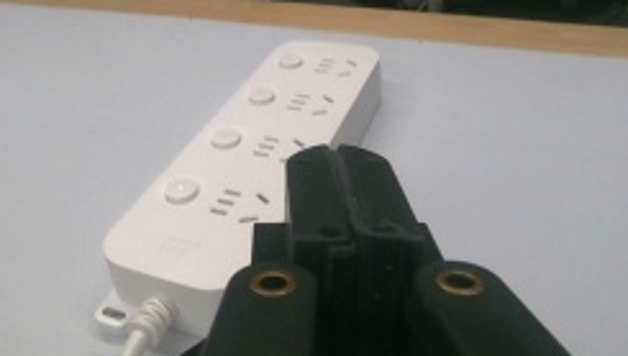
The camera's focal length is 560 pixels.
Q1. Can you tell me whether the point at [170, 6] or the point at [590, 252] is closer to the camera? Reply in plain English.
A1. Checking the point at [170, 6] against the point at [590, 252], the one with less depth is the point at [590, 252].

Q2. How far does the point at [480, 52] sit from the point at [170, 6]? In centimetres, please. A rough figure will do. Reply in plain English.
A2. As the crow flies, the point at [170, 6] to the point at [480, 52] is 32 cm.

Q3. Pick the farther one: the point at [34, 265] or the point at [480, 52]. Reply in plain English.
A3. When the point at [34, 265] and the point at [480, 52] are compared by camera distance, the farther is the point at [480, 52].

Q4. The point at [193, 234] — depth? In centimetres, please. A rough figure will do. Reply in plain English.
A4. The depth at the point at [193, 234] is 22 cm.

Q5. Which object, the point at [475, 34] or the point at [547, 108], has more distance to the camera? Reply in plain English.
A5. Of the point at [475, 34] and the point at [547, 108], the one farther from the camera is the point at [475, 34].

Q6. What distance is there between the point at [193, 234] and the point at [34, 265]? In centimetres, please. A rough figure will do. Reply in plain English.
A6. The actual distance between the point at [193, 234] and the point at [34, 265] is close to 9 cm.

